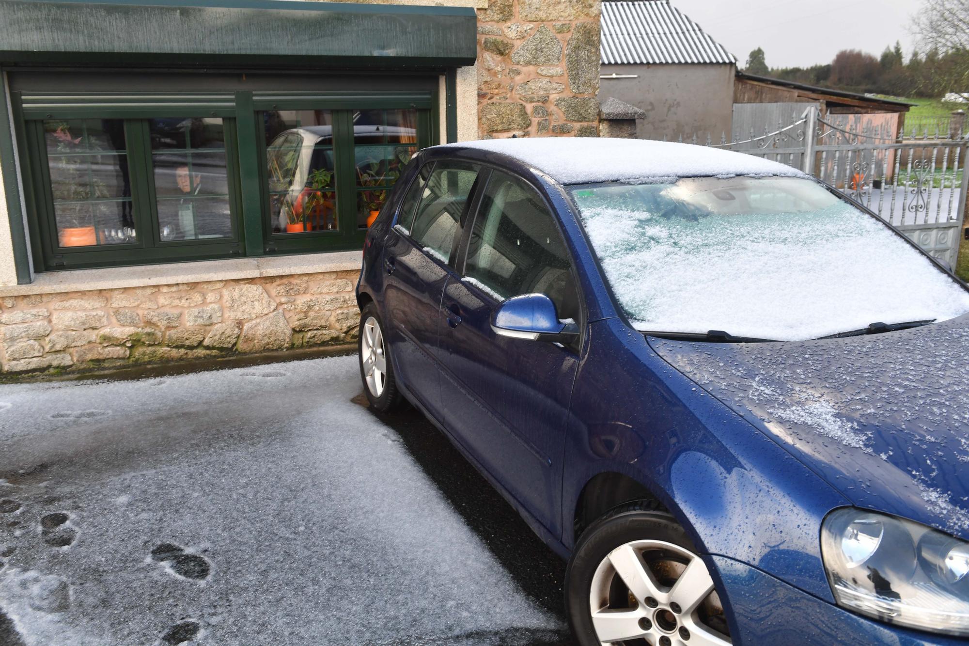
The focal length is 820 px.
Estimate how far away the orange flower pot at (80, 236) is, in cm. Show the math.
Edges: (59, 238), (96, 235)
Actual span ≈ 28.1 cm
Apparent span = √((96 - 59)² + (238 - 235)²) = 37 px
Distance from the camera = focal length · actual span / apparent span = 820 · 28.1 / 37 = 622.8 cm
